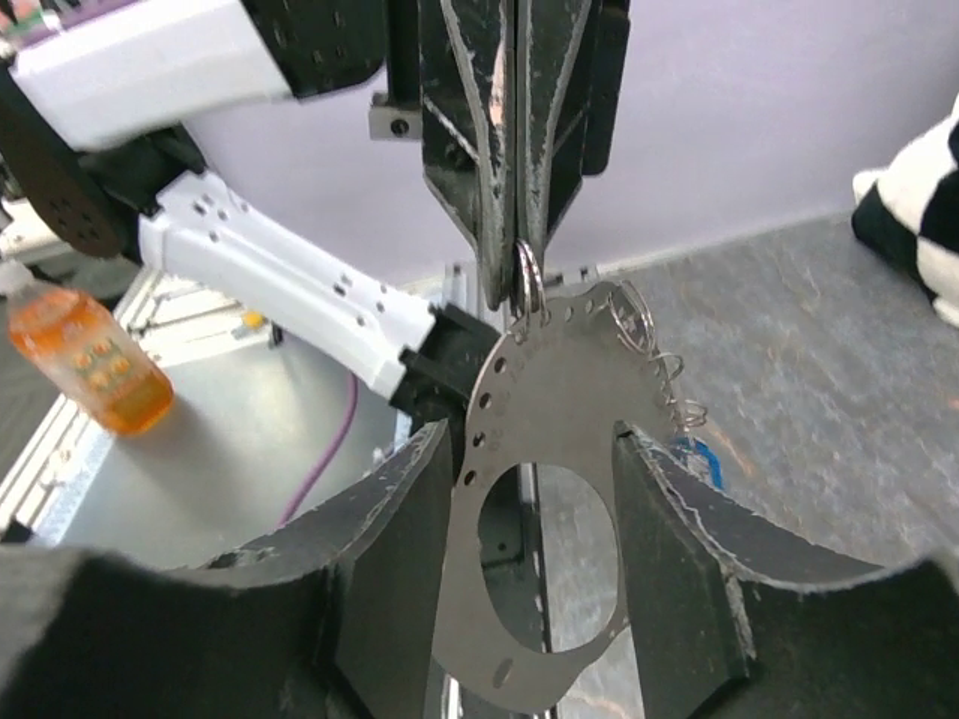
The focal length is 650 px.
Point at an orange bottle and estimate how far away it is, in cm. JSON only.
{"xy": [66, 333], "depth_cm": 61.4}
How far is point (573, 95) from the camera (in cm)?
18.8
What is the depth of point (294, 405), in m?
0.673
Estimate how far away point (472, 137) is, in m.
0.181
